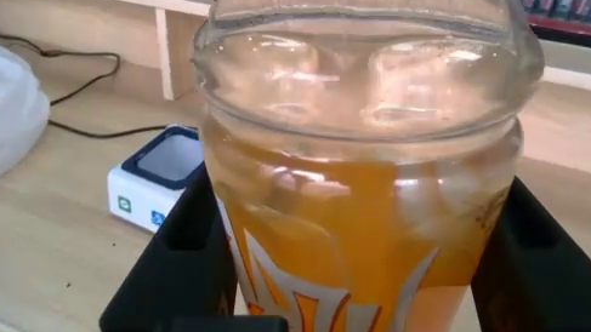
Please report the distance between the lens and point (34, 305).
From the look of it, point (34, 305) is 0.358 metres from the camera.
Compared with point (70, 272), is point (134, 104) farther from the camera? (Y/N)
Y.
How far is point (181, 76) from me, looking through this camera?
The estimated depth of point (181, 76) from the camera is 0.681 metres.
